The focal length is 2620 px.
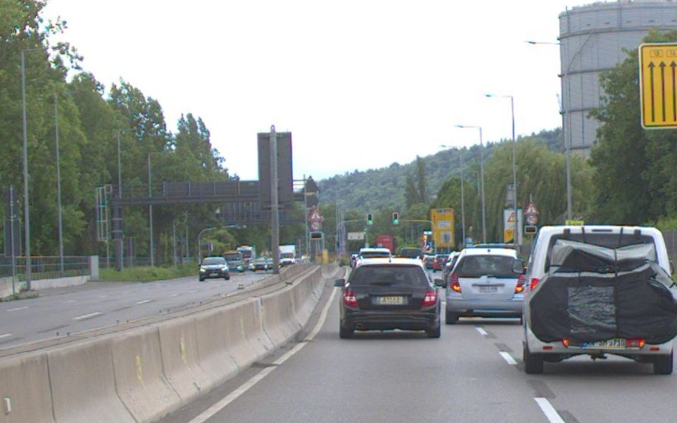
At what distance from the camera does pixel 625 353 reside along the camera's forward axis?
3065cm

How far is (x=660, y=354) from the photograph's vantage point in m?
31.0

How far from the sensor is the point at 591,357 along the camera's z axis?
103 ft

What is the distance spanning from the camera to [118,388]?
69.2 ft

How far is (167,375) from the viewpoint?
24344 mm

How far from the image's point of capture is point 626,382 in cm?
3068

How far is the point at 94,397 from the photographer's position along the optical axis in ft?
64.2

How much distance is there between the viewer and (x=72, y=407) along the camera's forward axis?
18.7m
